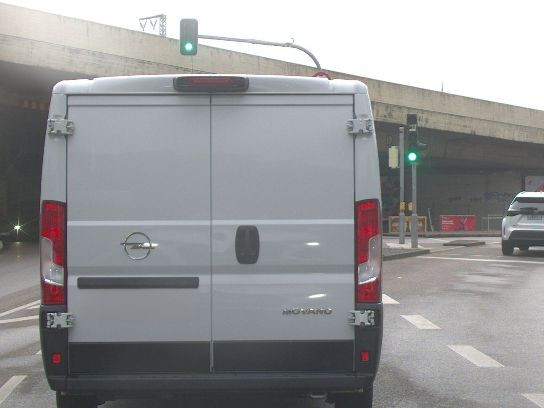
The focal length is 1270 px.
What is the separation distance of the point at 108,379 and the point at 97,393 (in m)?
0.10

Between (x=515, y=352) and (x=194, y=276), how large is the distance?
5.82m

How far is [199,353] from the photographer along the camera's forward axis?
7.25 m

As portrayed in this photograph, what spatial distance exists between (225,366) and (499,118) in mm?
55364

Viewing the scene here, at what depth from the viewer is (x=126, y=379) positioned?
7228mm

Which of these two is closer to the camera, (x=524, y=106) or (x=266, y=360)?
(x=266, y=360)

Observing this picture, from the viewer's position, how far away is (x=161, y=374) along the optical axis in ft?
23.7

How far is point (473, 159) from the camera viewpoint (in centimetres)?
6588

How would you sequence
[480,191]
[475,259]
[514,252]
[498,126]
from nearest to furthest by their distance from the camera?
[475,259] → [514,252] → [498,126] → [480,191]

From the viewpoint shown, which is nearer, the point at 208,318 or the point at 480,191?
the point at 208,318

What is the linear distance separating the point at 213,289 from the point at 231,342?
321 millimetres

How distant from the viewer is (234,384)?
23.9 feet

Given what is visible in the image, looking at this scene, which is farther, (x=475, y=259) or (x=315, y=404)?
(x=475, y=259)

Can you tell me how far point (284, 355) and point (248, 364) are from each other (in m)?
0.21

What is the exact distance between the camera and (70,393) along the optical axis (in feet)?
23.4

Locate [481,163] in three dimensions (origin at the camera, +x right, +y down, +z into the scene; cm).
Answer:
(1160, -224, 7015)

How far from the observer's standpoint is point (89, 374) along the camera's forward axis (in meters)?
7.19

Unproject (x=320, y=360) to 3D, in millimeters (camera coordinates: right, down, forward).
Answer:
(276, 890, 7264)

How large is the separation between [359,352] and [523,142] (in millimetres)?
61002

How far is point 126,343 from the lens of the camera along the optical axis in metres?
7.27

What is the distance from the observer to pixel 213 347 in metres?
7.30

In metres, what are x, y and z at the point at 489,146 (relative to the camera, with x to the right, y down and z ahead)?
(11.33, -2.95, 65.68)

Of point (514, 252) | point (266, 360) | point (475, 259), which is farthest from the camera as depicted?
point (514, 252)
